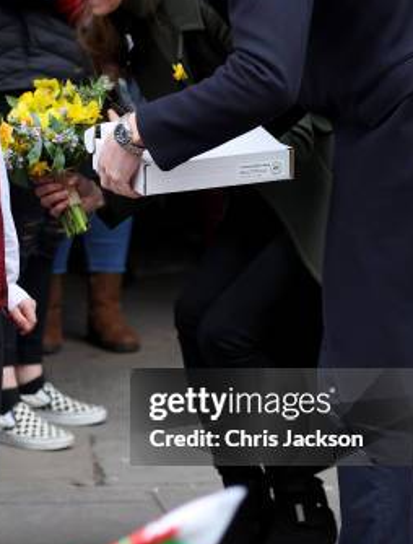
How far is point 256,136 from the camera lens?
958 centimetres

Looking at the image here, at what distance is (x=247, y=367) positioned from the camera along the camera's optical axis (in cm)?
1071

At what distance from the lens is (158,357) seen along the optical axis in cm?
1539

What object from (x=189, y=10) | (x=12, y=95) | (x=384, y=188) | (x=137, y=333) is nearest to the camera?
(x=384, y=188)

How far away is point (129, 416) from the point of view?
14165 mm

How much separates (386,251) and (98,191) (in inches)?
86.1

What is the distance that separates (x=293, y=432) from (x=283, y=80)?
2763 mm

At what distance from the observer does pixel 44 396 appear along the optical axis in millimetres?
13974

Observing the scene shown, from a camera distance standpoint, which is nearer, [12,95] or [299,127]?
[299,127]

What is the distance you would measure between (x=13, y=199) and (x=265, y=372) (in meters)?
2.47

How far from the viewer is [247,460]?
36.2ft

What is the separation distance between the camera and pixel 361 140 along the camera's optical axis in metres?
8.88

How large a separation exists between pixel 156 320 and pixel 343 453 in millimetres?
6951

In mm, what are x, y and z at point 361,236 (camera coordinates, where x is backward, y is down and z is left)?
(-8957, -71, -317)

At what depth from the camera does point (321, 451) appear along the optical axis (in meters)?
10.8

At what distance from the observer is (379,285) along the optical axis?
29.3ft

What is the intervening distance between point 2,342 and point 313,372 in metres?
0.93

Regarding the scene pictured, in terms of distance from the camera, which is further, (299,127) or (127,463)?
(127,463)

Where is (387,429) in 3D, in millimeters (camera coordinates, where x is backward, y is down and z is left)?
(-9131, 327, -378)

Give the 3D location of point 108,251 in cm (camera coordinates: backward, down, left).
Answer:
(-1531, -7, 34)

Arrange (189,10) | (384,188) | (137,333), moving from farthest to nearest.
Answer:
(137,333), (189,10), (384,188)

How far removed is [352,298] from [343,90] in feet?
1.49
